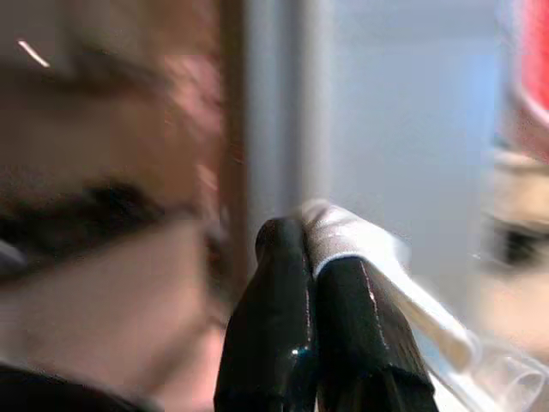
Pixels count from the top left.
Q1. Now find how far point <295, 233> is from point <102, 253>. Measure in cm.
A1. Approx. 84.1 centimeters

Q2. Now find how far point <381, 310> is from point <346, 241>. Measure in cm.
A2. Approx. 2.1 centimeters

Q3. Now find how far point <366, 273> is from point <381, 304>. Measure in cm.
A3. Approx. 0.8 centimeters

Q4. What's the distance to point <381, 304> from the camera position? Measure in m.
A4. Approx. 0.063 meters

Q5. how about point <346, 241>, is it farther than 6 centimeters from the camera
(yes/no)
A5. Yes

